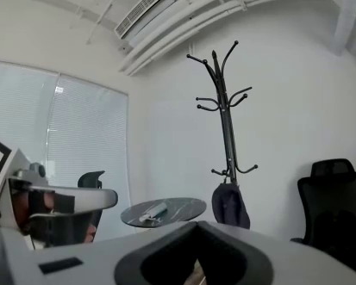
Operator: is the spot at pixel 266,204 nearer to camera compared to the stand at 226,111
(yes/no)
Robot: no
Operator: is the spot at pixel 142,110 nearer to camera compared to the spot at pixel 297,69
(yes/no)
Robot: no
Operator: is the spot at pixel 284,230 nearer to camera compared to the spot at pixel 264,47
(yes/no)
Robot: yes
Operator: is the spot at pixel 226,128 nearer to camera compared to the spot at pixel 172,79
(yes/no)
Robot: yes
